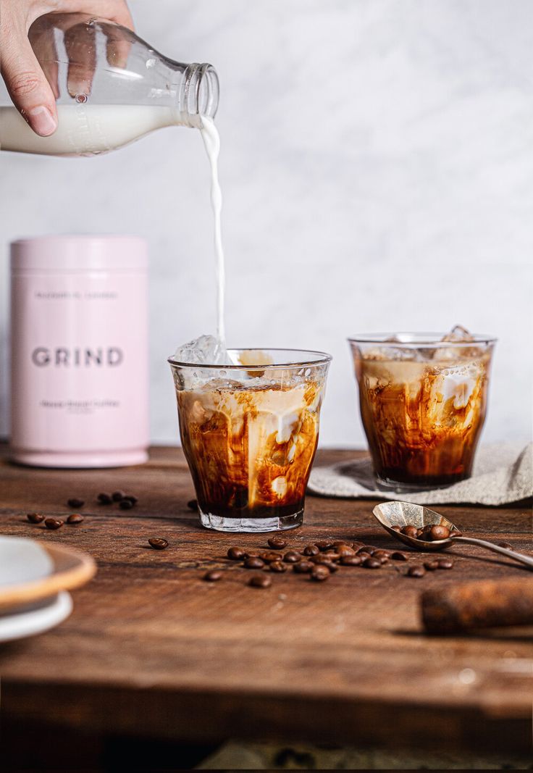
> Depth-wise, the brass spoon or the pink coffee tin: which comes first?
The closer one is the brass spoon.
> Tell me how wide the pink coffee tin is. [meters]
Approximately 0.087m.
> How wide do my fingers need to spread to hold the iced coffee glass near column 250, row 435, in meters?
Roughly 0.092m.
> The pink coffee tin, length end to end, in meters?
Looks like 0.148m.
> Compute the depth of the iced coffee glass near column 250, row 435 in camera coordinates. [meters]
It's about 0.706m away.
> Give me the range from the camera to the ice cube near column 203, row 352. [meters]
0.748m from the camera.
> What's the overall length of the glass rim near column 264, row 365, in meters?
My estimate is 0.083m.
